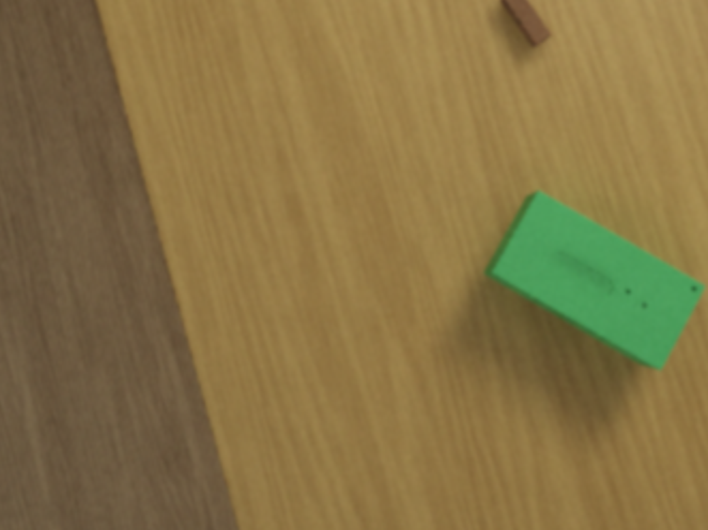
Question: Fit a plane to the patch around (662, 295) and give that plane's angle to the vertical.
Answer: Around 90 degrees.

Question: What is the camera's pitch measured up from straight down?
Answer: Around 1 degree.

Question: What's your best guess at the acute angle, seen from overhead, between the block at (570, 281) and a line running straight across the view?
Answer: Around 30 degrees.

